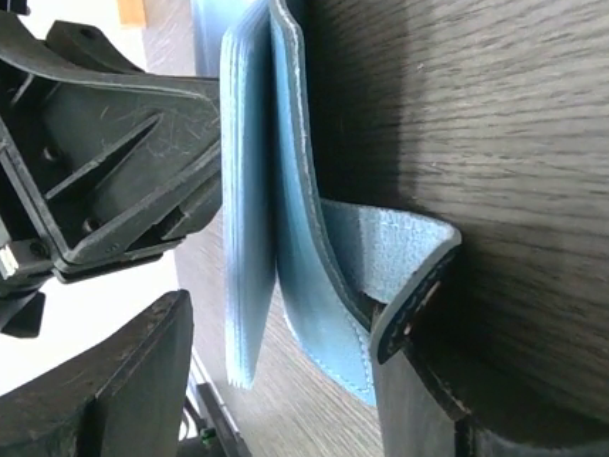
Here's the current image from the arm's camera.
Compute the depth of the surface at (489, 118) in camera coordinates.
about 102 millimeters
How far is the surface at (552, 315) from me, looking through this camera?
about 94 millimeters
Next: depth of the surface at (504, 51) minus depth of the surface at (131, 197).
about -103 millimeters
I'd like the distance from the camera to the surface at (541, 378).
about 98 millimeters
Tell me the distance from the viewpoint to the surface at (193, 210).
about 214 millimeters
